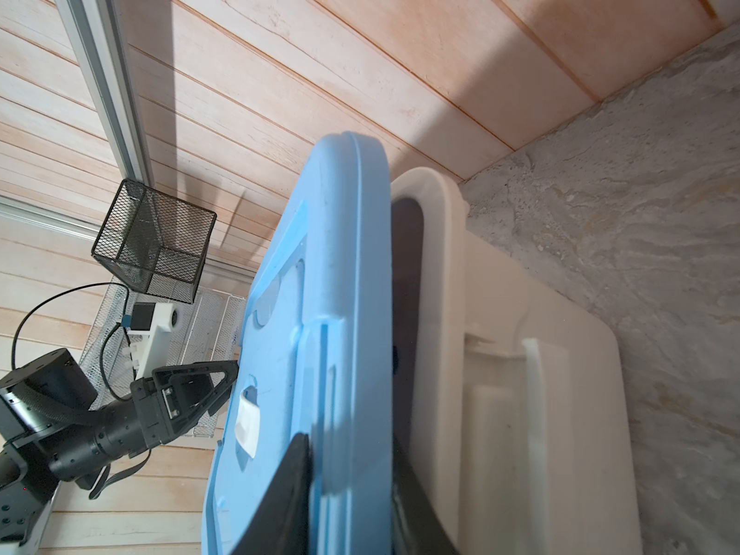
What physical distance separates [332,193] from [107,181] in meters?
0.669

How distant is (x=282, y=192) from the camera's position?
481mm

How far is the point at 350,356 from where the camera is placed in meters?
0.074

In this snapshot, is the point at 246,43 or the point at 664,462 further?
the point at 246,43

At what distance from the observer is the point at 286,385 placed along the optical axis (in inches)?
5.49

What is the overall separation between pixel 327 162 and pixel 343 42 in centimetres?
22.1

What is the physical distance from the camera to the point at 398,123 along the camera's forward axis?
316 mm

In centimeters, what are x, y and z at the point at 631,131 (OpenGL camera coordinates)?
(18.4, 9.7, -23.6)

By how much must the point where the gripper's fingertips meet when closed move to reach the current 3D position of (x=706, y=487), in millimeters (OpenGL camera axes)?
(171, -46, -73)

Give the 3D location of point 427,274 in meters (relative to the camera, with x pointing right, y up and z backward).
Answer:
(0.019, 0.001, -0.109)

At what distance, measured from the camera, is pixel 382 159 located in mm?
91

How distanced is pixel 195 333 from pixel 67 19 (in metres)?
0.656

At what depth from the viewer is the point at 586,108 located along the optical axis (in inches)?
10.58

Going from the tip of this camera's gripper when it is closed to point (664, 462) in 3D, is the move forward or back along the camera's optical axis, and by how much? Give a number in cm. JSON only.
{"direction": "forward", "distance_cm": 8.6}

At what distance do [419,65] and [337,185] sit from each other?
0.750 feet

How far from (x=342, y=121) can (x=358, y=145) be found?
0.266 m

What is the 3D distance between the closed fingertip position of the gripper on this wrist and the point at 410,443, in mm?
22

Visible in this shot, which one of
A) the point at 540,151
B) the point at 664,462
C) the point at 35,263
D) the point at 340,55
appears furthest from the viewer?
the point at 35,263

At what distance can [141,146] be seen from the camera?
0.360 m

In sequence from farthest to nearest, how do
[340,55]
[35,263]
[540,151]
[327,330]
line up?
[35,263] > [540,151] > [340,55] > [327,330]

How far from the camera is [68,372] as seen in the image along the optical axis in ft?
0.950

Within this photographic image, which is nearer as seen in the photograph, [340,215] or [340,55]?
[340,215]

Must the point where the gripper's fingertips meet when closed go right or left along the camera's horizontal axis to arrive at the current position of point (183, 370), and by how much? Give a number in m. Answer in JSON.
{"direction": "left", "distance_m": 0.181}

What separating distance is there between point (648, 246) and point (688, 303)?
38 millimetres

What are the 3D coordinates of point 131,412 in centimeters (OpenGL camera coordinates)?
(-24.7, -13.1, -30.1)

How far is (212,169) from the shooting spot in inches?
17.79

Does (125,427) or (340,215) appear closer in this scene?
(340,215)
